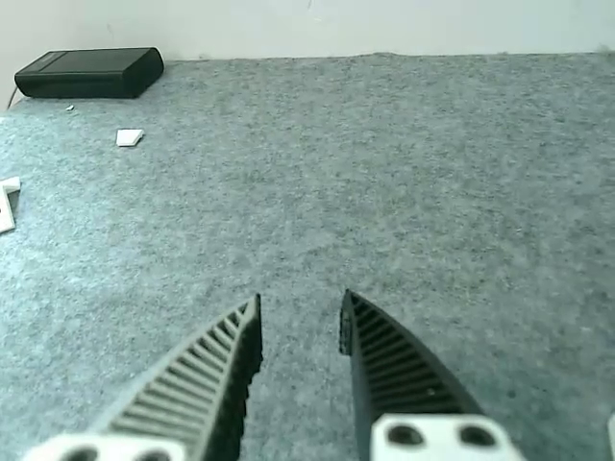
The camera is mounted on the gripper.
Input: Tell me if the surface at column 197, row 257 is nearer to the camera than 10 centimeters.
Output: no
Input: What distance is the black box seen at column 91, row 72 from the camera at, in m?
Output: Looks like 0.387 meters.
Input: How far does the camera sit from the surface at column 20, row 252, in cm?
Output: Roughly 25.0 centimeters from the viewpoint.
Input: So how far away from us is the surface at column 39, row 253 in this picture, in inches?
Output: 9.7 inches from the camera.
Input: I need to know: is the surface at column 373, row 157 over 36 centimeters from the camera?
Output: no
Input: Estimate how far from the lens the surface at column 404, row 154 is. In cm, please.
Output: I'd say 27.5 centimeters.
